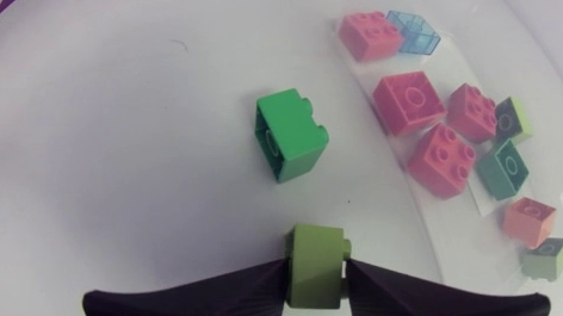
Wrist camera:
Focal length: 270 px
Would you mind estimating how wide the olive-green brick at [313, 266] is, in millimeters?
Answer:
To fit around the olive-green brick at [313, 266], the fingers should spread 19 millimeters.
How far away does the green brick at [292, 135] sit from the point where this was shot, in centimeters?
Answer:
Looking through the camera, the green brick at [292, 135] is about 10.8 centimeters away.
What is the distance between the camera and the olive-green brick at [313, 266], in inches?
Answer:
The camera is separated from the olive-green brick at [313, 266] by 3.8 inches.
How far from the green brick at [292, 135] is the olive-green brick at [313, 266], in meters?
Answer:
A straight line from the olive-green brick at [313, 266] to the green brick at [292, 135] would be 0.052 meters long.
